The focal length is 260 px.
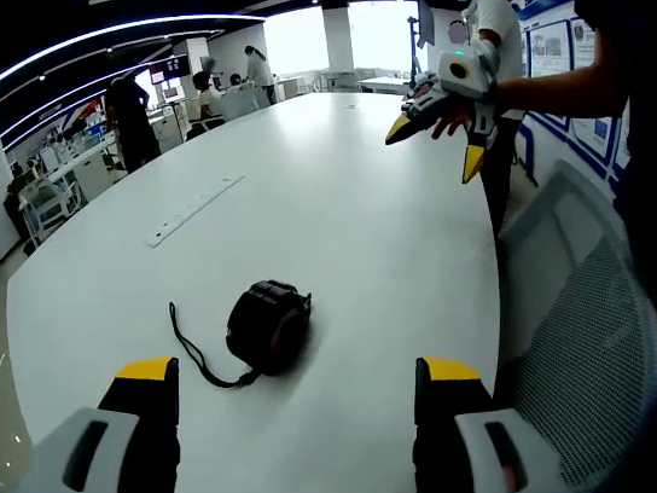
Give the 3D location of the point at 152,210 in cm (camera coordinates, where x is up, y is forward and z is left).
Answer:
(8.6, 50.7, 42.5)

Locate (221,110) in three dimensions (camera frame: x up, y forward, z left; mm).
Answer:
(770, 1196, 591)

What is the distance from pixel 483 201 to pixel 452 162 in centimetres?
20.2

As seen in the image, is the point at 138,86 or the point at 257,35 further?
the point at 257,35

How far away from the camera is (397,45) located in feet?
12.662

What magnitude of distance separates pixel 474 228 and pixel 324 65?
231.55 inches

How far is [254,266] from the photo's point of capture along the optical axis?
35.6 centimetres

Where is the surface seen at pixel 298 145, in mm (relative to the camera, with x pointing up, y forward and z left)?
(315, 748, 89)

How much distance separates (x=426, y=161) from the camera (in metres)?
0.619

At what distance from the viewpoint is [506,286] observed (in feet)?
1.080

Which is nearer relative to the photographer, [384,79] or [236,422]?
[236,422]

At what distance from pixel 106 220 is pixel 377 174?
0.732 meters

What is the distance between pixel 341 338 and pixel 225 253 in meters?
0.230

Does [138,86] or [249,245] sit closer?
[249,245]

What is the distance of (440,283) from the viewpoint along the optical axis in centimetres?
31.5

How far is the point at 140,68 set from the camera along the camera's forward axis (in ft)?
12.612

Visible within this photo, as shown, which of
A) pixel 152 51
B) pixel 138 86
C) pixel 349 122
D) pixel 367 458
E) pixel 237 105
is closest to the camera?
pixel 367 458

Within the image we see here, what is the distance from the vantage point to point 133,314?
0.284 meters

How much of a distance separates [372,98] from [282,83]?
13.373ft

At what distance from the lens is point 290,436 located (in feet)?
0.608

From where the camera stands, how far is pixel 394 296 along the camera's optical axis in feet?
1.005

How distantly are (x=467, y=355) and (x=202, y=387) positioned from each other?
293 mm

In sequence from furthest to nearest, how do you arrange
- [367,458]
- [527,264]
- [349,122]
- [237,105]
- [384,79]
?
[384,79] → [237,105] → [349,122] → [527,264] → [367,458]
